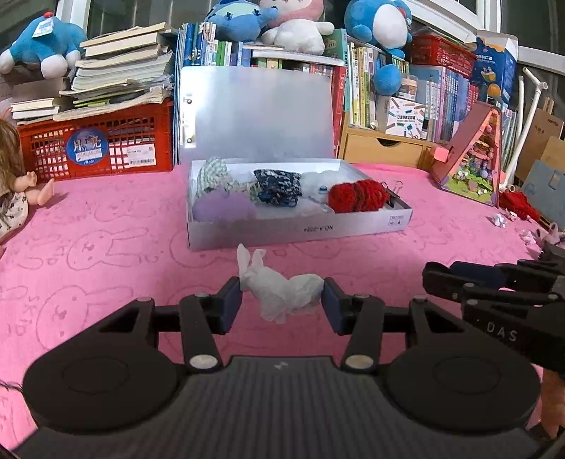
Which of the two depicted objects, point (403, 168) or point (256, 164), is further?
point (403, 168)

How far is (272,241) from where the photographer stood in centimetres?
29.8

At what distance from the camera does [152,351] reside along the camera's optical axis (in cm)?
5.9

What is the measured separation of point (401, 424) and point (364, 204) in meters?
0.352

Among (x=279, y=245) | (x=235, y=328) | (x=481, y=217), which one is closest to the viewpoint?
(x=235, y=328)

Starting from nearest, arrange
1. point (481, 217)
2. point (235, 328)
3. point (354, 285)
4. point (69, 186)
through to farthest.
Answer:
point (235, 328) → point (354, 285) → point (69, 186) → point (481, 217)

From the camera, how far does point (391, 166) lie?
61.8 centimetres

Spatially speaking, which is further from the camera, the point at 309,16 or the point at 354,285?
the point at 309,16

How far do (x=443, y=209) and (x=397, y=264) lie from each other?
26.3cm

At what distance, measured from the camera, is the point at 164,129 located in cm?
44.6

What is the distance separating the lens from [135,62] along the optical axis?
1.208 ft

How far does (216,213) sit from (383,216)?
0.211 metres

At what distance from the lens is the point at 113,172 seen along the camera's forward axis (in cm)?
45.8

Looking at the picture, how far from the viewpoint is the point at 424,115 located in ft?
1.957

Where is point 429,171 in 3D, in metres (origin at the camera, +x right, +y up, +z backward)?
(0.410, 0.142, -0.650)

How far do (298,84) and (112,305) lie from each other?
51.8 centimetres

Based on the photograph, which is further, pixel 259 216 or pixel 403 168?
pixel 403 168

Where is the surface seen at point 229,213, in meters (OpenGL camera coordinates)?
(-0.060, 0.010, -0.297)

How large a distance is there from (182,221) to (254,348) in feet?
0.668

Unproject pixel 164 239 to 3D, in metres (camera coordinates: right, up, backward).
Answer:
(-0.139, -0.021, -0.288)

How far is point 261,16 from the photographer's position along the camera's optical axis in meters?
0.442

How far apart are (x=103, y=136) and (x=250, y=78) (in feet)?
1.048

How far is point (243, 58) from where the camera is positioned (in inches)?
18.21
